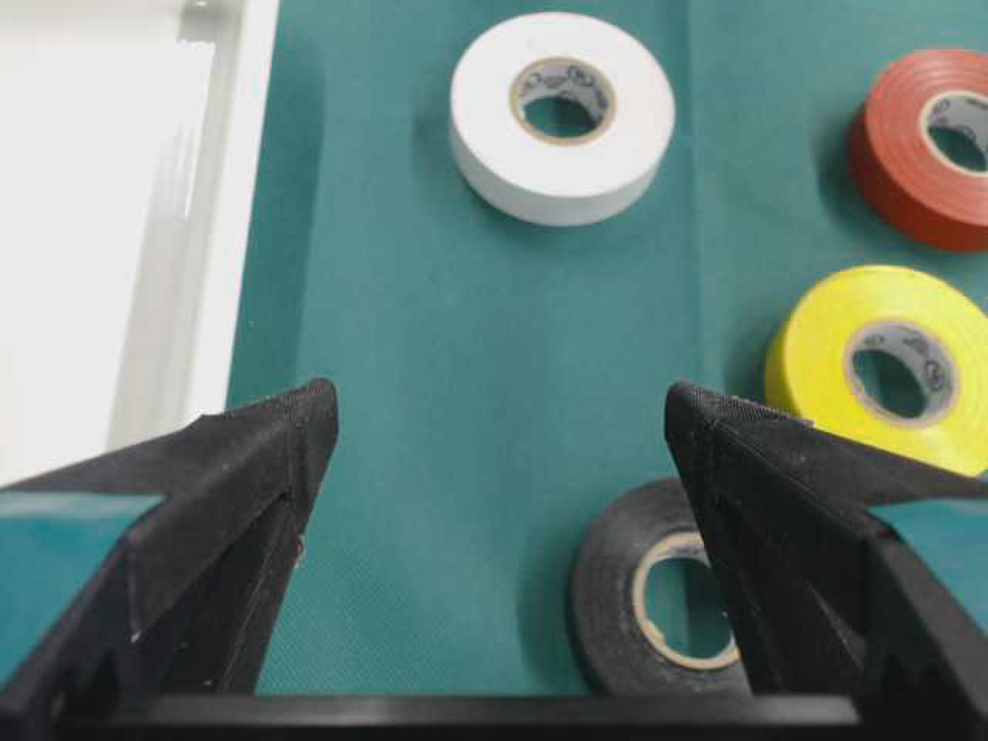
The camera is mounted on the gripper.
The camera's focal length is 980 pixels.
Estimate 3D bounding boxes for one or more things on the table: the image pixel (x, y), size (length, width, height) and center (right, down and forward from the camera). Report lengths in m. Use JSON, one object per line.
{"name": "white tape roll", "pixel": [530, 175], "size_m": [0.075, 0.072, 0.019], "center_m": [0.022, -0.085, 0.336]}

